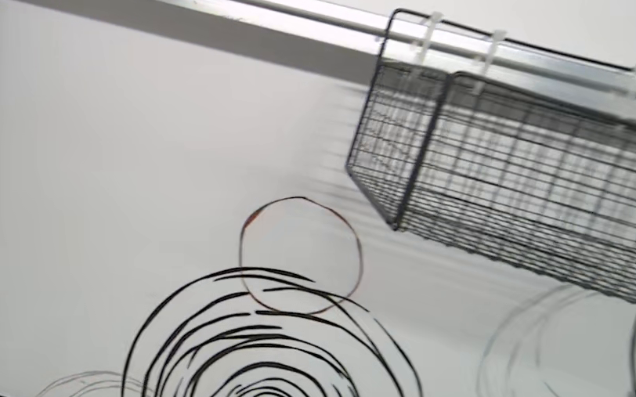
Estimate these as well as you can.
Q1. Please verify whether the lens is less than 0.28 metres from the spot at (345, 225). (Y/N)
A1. N.

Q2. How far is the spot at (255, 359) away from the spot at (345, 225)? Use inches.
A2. Close to 6.3 inches.

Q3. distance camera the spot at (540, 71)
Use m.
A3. Looks like 0.463 metres.

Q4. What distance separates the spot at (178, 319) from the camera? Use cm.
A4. Around 53.2 centimetres.

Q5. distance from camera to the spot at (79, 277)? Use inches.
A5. Looks like 19.9 inches.

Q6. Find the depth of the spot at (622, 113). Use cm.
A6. That's 48.1 centimetres.

